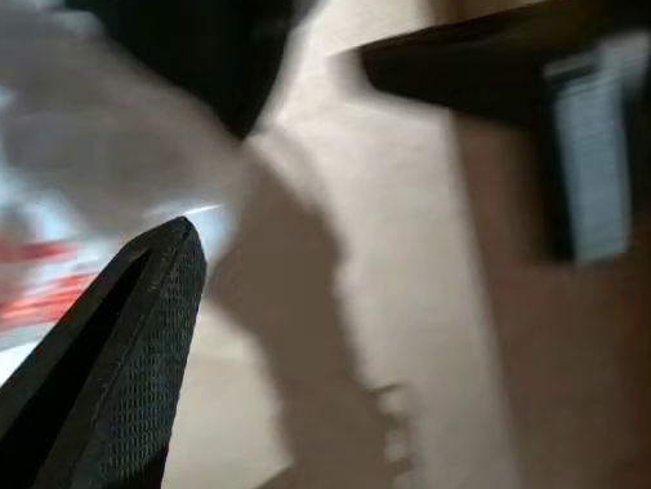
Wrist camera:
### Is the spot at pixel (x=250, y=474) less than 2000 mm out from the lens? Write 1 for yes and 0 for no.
1

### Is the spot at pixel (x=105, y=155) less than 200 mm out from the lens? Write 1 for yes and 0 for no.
0

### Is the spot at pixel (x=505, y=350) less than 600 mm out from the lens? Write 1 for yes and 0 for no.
0

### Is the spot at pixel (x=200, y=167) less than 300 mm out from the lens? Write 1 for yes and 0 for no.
0

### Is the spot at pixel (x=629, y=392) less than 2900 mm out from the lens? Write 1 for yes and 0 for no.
1

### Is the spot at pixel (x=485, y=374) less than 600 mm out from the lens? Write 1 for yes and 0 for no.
0

